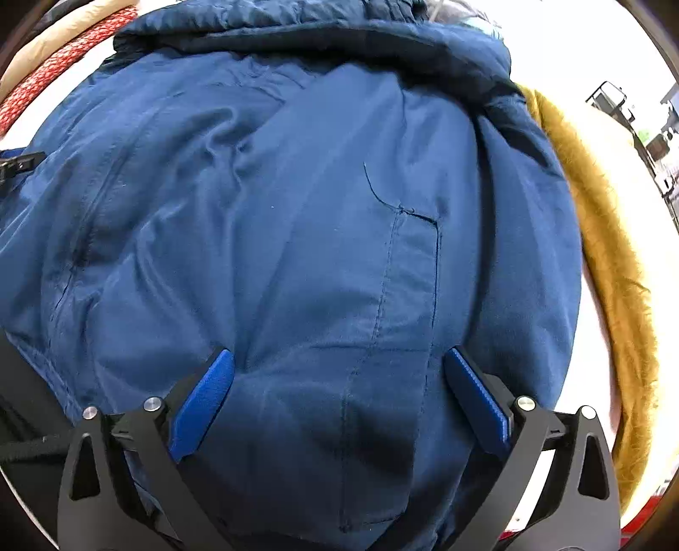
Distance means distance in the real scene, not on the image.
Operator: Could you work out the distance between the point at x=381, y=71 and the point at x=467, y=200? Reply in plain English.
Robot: The distance from the point at x=381, y=71 to the point at x=467, y=200 is 12.8 centimetres.
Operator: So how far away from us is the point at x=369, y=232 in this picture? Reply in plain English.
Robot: The point at x=369, y=232 lies at roughly 11.1 centimetres from the camera.
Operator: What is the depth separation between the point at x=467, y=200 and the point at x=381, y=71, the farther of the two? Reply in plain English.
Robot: The extra depth of the point at x=381, y=71 over the point at x=467, y=200 is 3.4 centimetres.
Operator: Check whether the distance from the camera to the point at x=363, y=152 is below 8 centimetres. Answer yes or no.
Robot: no
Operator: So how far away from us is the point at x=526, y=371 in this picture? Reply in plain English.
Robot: Relative to the camera, the point at x=526, y=371 sits at a depth of 7.8 centimetres.
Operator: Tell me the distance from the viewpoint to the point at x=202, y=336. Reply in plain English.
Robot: The point at x=202, y=336 appears at a camera distance of 9.7 centimetres.
